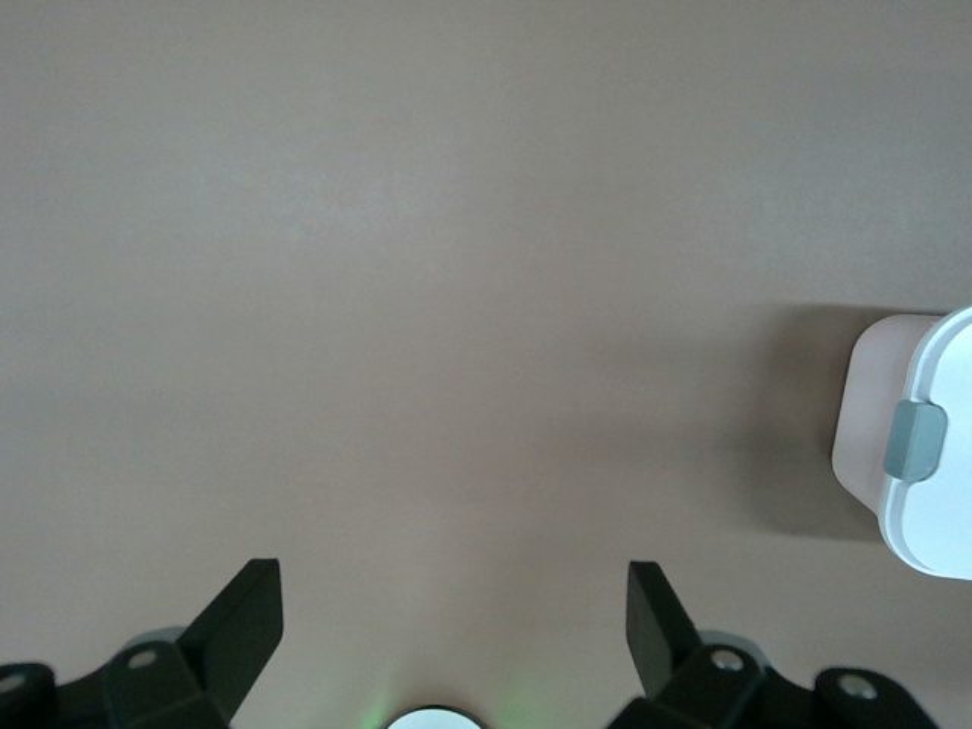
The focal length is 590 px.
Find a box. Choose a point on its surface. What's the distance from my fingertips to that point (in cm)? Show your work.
Where the fingertips would meet: at (453, 593), depth ≈ 16.4 cm
Box: at (927, 457), depth ≈ 47.4 cm
Forward = object depth − fingertip depth = 47.4 − 16.4 = 31.0 cm
Right of the fingertips ≈ 36.5 cm
Down from the fingertips ≈ 0.8 cm
Total distance = √(forward² + right² + down²) = √(31.0² + 36.5² + 0.8²) = 47.9 cm
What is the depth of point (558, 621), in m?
0.687
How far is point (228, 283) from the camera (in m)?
0.630
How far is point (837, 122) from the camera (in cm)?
58.2
